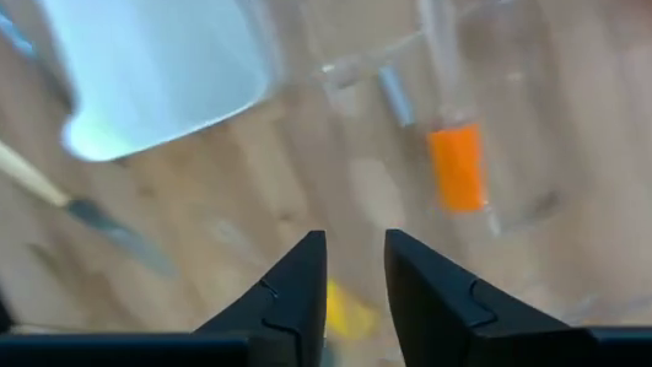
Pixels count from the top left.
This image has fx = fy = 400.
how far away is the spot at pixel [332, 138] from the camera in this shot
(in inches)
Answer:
11.8
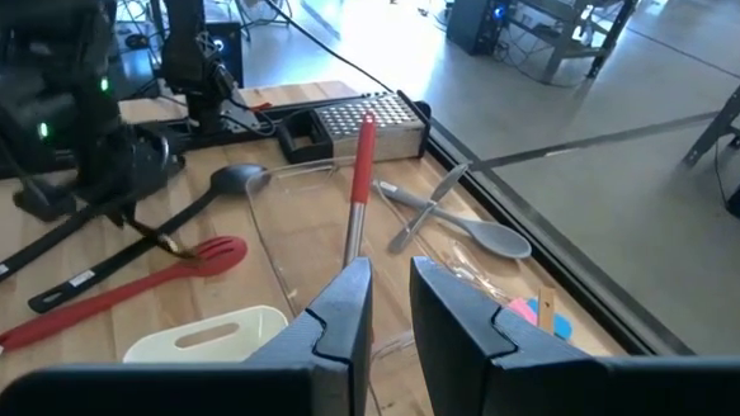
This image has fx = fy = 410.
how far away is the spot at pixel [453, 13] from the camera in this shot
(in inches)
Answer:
142.1
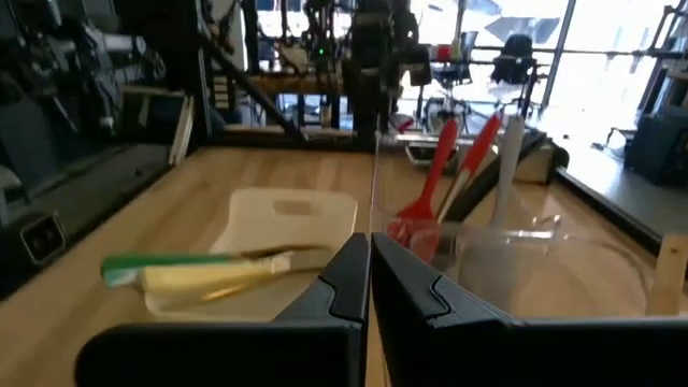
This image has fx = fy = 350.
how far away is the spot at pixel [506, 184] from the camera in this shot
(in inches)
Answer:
16.5
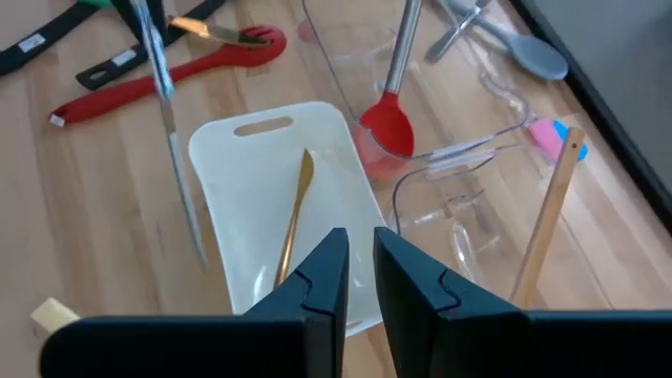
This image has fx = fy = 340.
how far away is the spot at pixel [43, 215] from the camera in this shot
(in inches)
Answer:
12.4
